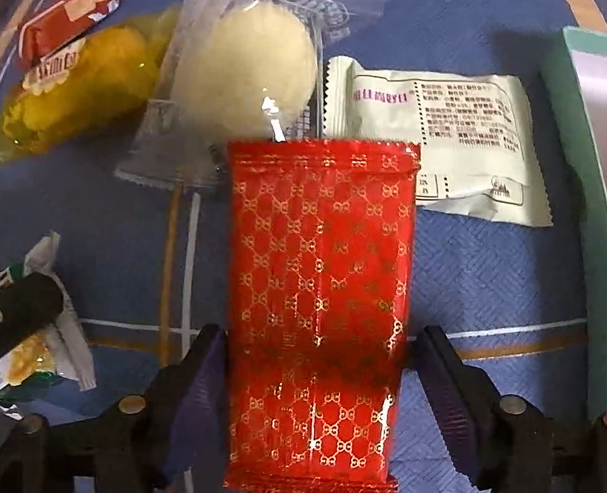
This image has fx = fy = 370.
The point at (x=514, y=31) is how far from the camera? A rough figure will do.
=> About 0.14 m
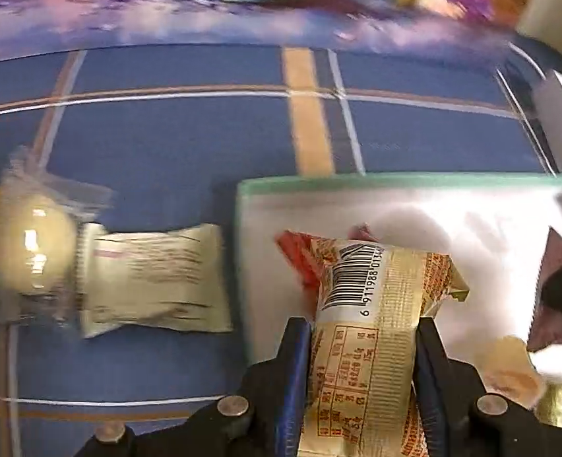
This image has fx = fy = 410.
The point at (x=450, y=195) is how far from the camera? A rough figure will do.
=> About 0.28 m
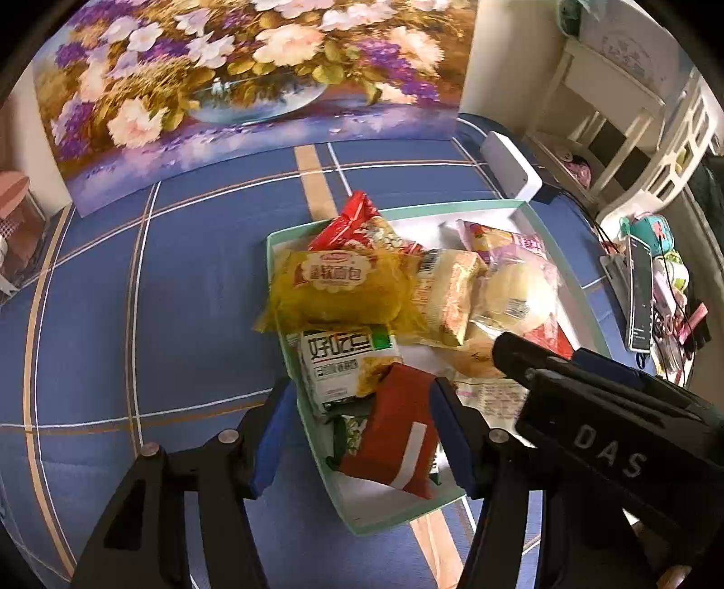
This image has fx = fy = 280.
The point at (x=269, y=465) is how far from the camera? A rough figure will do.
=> About 0.08 m
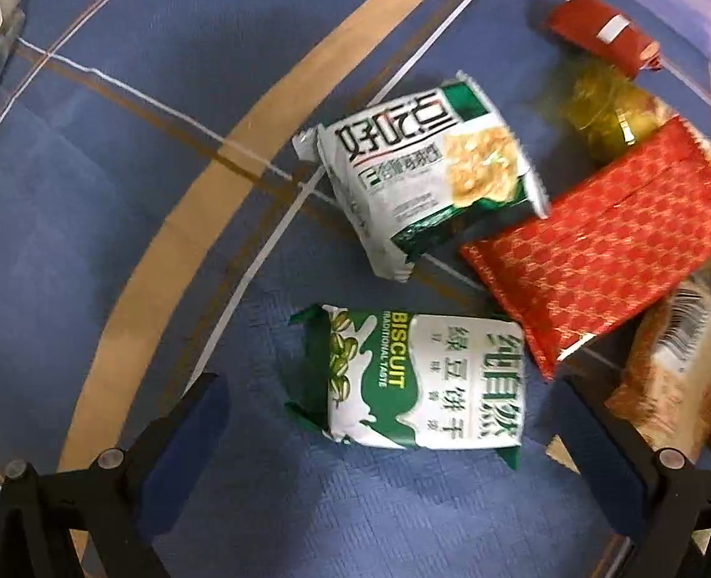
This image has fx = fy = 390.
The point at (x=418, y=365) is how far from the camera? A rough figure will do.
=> About 0.11 m
